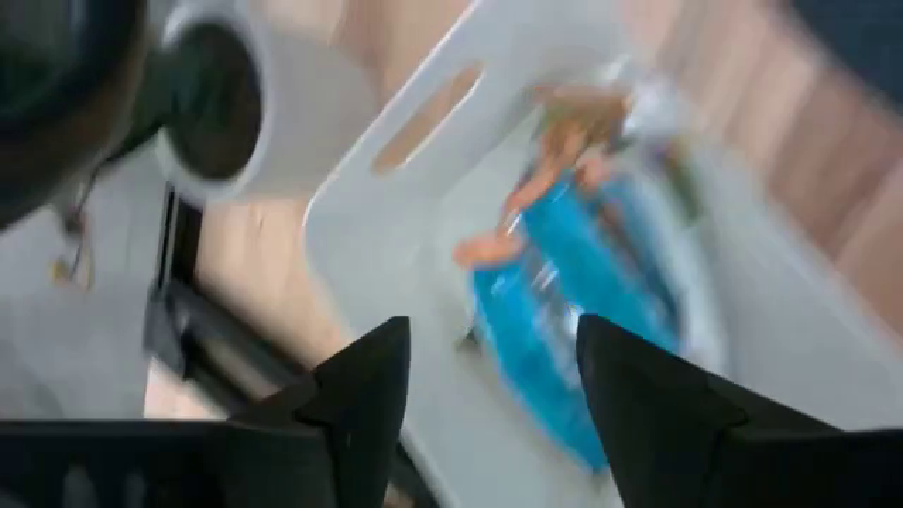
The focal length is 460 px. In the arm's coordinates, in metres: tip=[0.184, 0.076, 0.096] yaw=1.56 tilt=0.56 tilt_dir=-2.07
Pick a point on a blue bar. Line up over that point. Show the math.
Blue bar: at (569, 291)
Going straight down, the gripper lands at: (576, 291)
Error right in the image ≈ -0.002 m
Error up in the image ≈ 0.000 m
Image right, in the arm's axes = (cos(yaw), sin(yaw)) = (cos(1.56), sin(1.56)) = (0.011, 1.000)
Image up, in the arm's axes = (-sin(yaw), cos(yaw)) = (-1.000, 0.011)
Move = error right × image right + error up × image up = -0.002 × (0.011, 1.000) + 0.000 × (-1.000, 0.011) = (0.000, -0.002) m
Goal = tip + move = (0.184, 0.076) + (0.000, -0.002) = (0.184, 0.074) m
Length of the move = √(0.000² + (-0.002)²) = 0.002 m
Already lined up (within 0.02 m)? 0.002 < 0.02, so yes
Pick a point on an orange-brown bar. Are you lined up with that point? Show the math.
Orange-brown bar: at (556, 155)
Going straight down, the gripper lands at: (576, 291)
Error right in the image ≈ -0.011 m
Error up in the image ≈ 0.052 m
Image right, in the arm's axes = (cos(yaw), sin(yaw)) = (cos(1.56), sin(1.56)) = (0.011, 1.000)
Image up, in the arm's axes = (-sin(yaw), cos(yaw)) = (-1.000, 0.011)
Move = error right × image right + error up × image up = -0.011 × (0.011, 1.000) + 0.052 × (-1.000, 0.011) = (-0.052, -0.010) m
Goal = tip + move = (0.184, 0.076) + (-0.052, -0.010) = (0.132, 0.066) m
Length of the move = √((-0.052)² + (-0.010)²) = 0.053 m
Lined up (within 0.02 m)? 0.053 ≥ 0.02, so no
